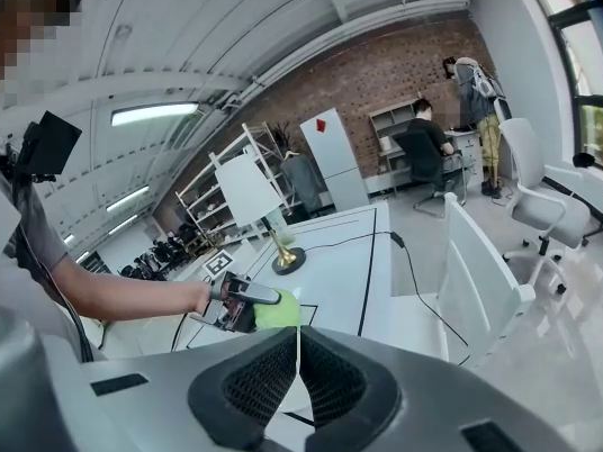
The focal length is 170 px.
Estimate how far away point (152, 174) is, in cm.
372.1
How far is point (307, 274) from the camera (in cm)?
50.5
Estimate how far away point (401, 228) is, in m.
1.731
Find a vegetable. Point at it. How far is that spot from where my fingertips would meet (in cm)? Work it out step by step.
Where the fingertips would meet: at (285, 326), depth ≈ 10.7 cm
Vegetable: at (277, 310), depth ≈ 29.3 cm
Forward = object depth - fingertip depth = 29.3 - 10.7 = 18.6 cm
Right of the fingertips ≈ -2.6 cm
Down from the fingertips ≈ 6.2 cm
Total distance = √(forward² + right² + down²) = √(18.6² + (-2.6)² + 6.2²) = 19.8 cm
